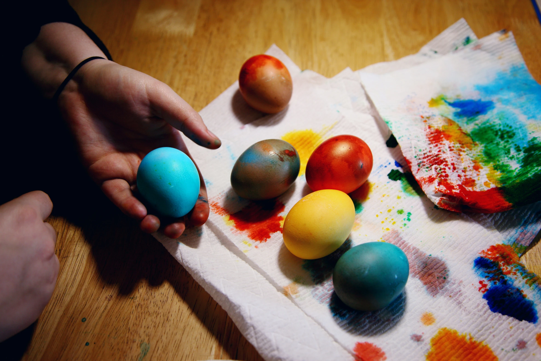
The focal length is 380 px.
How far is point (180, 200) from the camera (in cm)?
26.4
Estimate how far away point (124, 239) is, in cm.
29.2
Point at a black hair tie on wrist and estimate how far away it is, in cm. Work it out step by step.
Position in the image: (71, 76)
Endpoints: (52, 99), (92, 56)
Size in pixels = √((92 - 52)² + (99 - 56)²) = 59 px
Actual size ≈ 4.8 cm
Depth = focal length · actual size / size in pixels = 380 · 4.8 / 59 = 30.9 cm
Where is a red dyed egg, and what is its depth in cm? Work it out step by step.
Position in the image: (339, 164)
Endpoints: (306, 178), (371, 151)
Size in pixels = √((371 - 306)² + (178 - 151)²) = 70 px
Actual size ≈ 5.3 cm
Depth = focal length · actual size / size in pixels = 380 · 5.3 / 70 = 28.8 cm
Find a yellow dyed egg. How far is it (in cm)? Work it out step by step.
Position in the image: (318, 223)
Endpoints: (289, 250), (349, 196)
Size in pixels = √((349 - 289)² + (250 - 196)²) = 81 px
Actual size ≈ 5.5 cm
Depth = focal length · actual size / size in pixels = 380 · 5.5 / 81 = 25.8 cm
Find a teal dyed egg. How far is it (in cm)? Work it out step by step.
Position in the image: (370, 275)
Endpoints: (336, 293), (407, 257)
Size in pixels = √((407 - 336)² + (293 - 257)²) = 80 px
Actual size ≈ 5.0 cm
Depth = focal length · actual size / size in pixels = 380 · 5.0 / 80 = 23.8 cm
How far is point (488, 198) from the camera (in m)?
0.29
